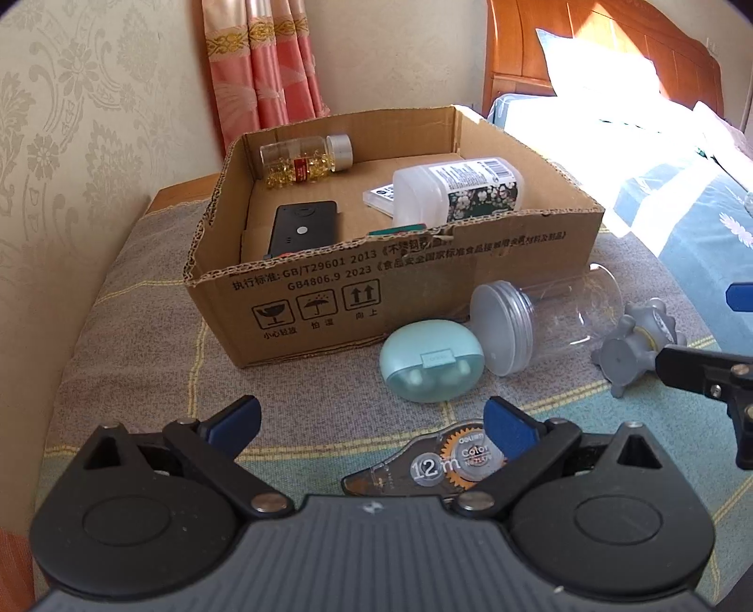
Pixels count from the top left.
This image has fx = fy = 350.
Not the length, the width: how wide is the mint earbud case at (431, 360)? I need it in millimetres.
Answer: About 58 mm.
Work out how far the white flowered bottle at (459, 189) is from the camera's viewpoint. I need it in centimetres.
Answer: About 19.8 cm.
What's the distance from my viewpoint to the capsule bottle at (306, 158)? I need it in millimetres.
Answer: About 315 mm.
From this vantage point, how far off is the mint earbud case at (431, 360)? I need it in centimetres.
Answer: About 18.4 cm.
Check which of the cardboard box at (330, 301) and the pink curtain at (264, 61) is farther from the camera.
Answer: The pink curtain.
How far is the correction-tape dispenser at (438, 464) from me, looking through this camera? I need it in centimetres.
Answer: About 16.3 cm.
